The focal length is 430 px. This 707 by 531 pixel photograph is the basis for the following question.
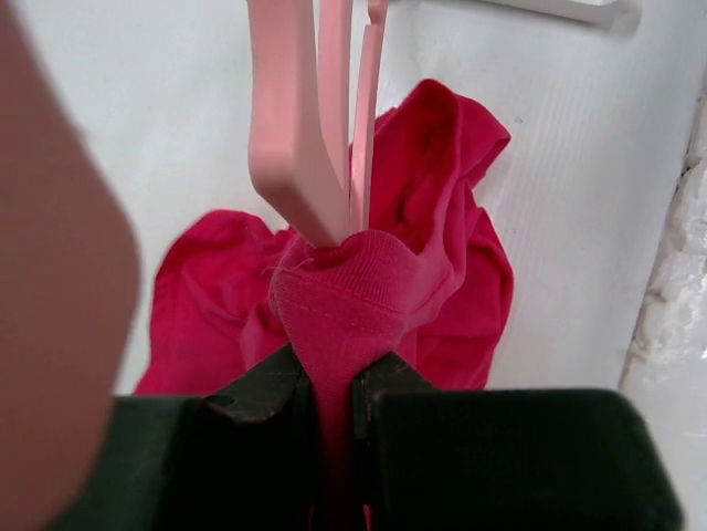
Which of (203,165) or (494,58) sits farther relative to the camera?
(203,165)

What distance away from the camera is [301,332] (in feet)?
0.306

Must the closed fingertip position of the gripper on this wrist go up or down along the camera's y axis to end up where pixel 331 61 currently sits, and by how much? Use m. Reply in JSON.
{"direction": "up", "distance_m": 0.070}

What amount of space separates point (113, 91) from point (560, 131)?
39.6 centimetres

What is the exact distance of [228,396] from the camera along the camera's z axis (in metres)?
0.076

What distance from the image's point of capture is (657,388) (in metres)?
0.280

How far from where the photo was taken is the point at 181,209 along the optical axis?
1.217 ft

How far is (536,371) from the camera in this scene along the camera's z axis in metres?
0.297

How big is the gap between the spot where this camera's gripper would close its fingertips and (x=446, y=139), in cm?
16.0

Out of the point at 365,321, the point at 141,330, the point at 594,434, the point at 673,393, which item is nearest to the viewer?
the point at 594,434

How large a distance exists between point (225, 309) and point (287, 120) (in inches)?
11.21

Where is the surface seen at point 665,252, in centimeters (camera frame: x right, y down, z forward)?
(21.0, -1.3, 29.1)

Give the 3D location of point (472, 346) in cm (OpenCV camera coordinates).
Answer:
(7.3, 4.8, 27.5)

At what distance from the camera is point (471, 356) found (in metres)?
0.275

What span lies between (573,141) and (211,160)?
0.290 m

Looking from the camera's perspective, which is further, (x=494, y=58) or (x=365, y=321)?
(x=494, y=58)

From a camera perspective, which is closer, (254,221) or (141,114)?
(254,221)

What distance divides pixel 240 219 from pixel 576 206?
0.831ft

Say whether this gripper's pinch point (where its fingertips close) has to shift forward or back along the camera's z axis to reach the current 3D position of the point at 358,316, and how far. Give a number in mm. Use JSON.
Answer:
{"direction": "back", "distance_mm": 53}

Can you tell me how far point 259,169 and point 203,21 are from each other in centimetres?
41.1

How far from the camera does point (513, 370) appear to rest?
0.985 feet

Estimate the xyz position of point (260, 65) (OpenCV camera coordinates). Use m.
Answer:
(-0.015, -0.033, 0.069)

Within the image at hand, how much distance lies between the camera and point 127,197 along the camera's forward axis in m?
0.384

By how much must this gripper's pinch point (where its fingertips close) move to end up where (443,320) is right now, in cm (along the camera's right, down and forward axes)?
(6.1, 1.5, 12.5)

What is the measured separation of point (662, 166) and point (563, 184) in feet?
0.217

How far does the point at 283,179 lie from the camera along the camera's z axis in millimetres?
69

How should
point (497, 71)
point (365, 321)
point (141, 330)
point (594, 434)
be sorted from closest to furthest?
point (594, 434) → point (365, 321) → point (497, 71) → point (141, 330)
